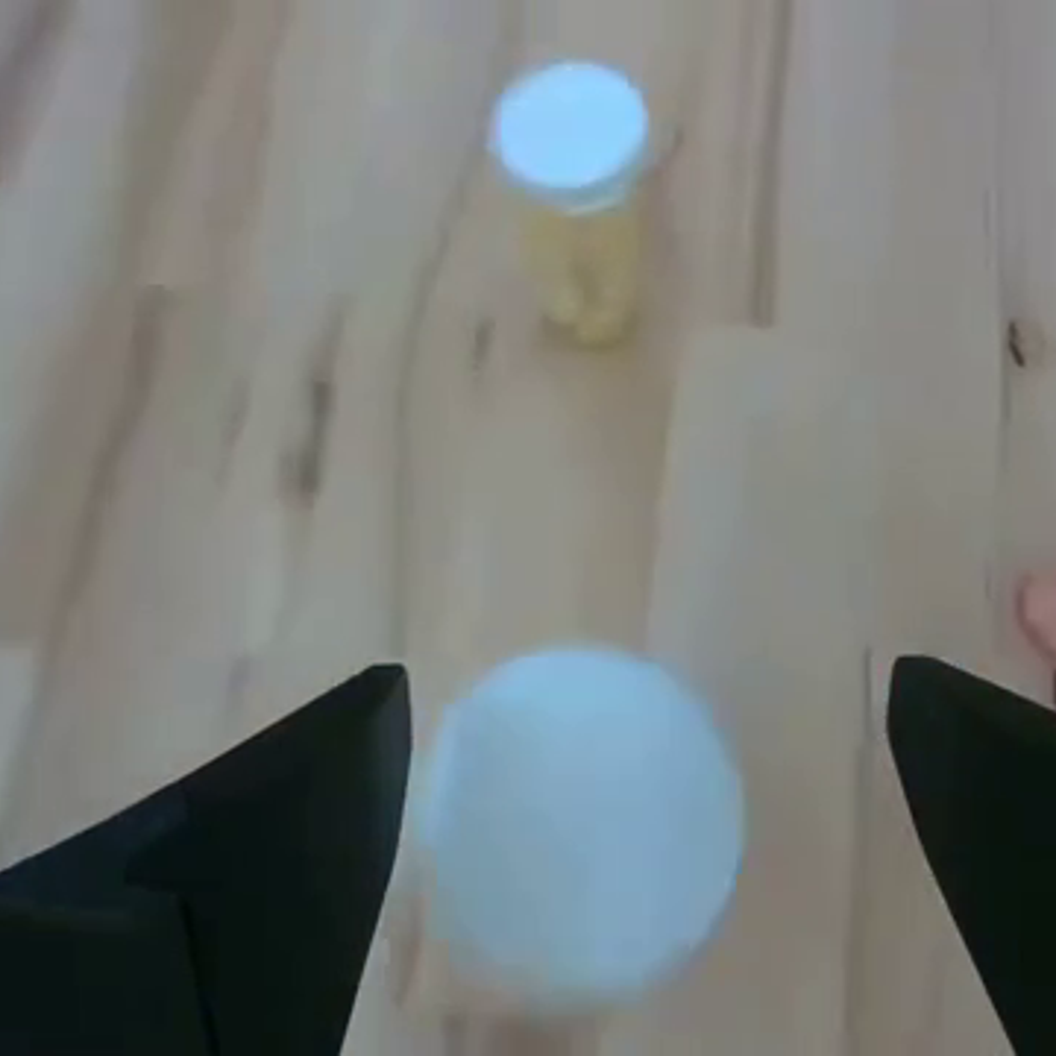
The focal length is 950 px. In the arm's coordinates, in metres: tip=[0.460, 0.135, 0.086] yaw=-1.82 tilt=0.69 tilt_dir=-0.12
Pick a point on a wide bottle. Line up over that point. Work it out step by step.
Wide bottle: at (579, 828)
Going straight down, the gripper lands at: (649, 729)
Error right in the picture ≈ -0.009 m
Error up in the picture ≈ -0.013 m
Picture right, in the arm's axes = (cos(yaw), sin(yaw)) = (cos(-1.82), sin(-1.82)) = (-0.247, -0.969)
Picture up, in the arm's axes = (-sin(yaw), cos(yaw)) = (0.969, -0.247)
Move = error right × picture right + error up × picture up = -0.009 × (-0.247, -0.969) + (-0.013) × (0.969, -0.247) = (-0.010, 0.012) m
New position = tip + move = (0.460, 0.135) + (-0.010, 0.012) = (0.450, 0.147) m
Distance to move = √((-0.010)² + 0.012²) = 0.016 m
Lined up already (within 0.02 m)? 0.016 < 0.02, so yes
